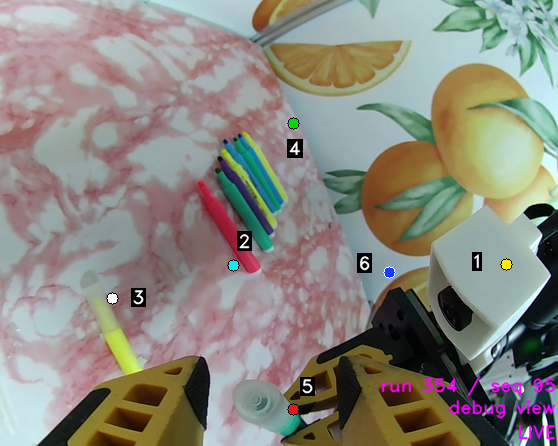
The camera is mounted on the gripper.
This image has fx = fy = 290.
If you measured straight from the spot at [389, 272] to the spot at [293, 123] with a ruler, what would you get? 41.5cm
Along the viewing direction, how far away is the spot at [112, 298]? 19.2cm
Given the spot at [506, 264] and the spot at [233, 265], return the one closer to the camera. the spot at [506, 264]
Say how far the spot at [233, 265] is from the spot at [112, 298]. 15.2cm
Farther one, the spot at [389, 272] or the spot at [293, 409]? the spot at [389, 272]
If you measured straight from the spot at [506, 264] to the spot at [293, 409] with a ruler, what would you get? 9.8cm
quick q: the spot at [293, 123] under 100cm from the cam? yes
